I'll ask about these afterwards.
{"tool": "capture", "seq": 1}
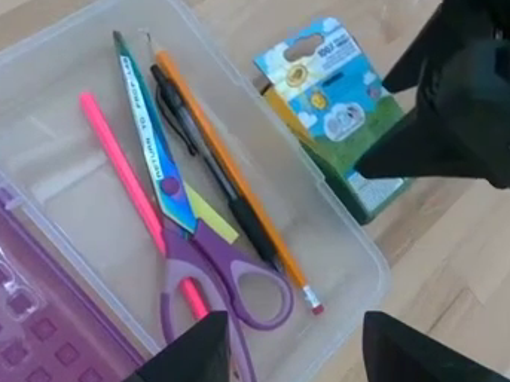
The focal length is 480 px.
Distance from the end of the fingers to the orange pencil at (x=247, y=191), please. 17.9 centimetres
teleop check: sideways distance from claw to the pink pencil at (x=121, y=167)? left: 8.1 centimetres
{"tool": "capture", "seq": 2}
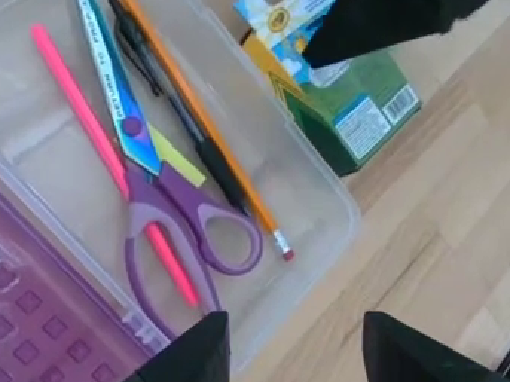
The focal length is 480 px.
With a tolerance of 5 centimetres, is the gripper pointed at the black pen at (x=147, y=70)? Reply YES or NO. NO
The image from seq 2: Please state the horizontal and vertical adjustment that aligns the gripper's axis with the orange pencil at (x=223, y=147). left: 2.8 centimetres, up: 1.7 centimetres
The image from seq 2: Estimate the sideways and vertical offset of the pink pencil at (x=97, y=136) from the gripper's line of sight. left: 9.0 centimetres, up: 2.7 centimetres
